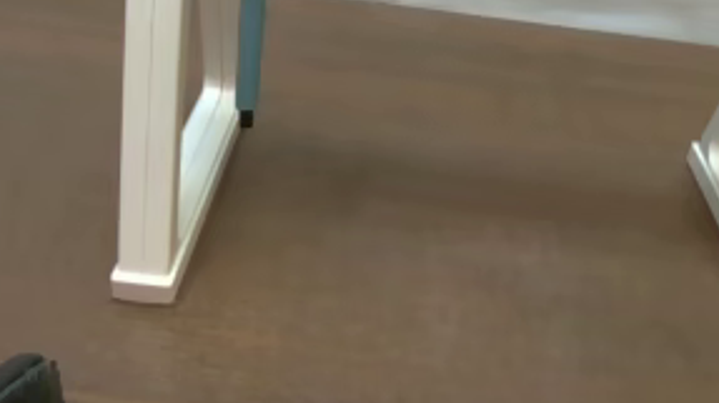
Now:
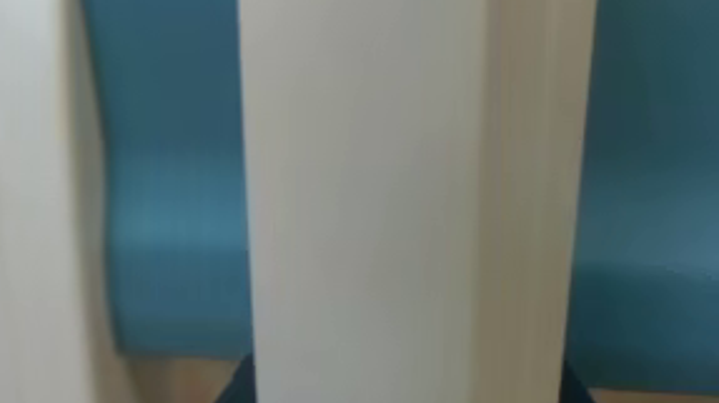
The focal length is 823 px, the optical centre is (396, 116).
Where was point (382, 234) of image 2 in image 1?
out of view
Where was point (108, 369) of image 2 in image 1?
out of view
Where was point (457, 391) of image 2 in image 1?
out of view
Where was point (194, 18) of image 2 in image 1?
out of view
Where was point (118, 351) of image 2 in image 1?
out of view
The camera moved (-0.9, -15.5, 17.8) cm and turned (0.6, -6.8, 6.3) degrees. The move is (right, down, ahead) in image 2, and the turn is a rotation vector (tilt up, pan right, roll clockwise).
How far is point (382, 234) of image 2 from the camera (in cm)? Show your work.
In image 1: out of view, so can't triangulate
Estimated depth ~ 6.0 cm
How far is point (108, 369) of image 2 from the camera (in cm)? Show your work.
In image 1: out of view, so can't triangulate
Estimated depth ~ 10.9 cm
